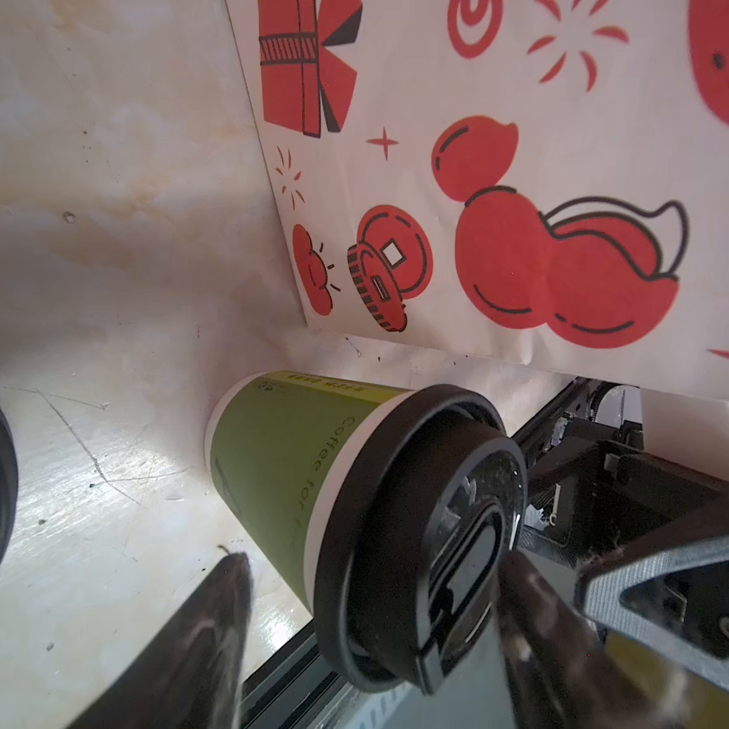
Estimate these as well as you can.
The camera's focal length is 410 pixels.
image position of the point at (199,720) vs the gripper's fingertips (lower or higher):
lower
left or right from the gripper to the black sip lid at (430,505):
right
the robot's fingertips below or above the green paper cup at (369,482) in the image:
below
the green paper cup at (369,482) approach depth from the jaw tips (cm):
1.9
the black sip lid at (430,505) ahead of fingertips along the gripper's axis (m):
0.014
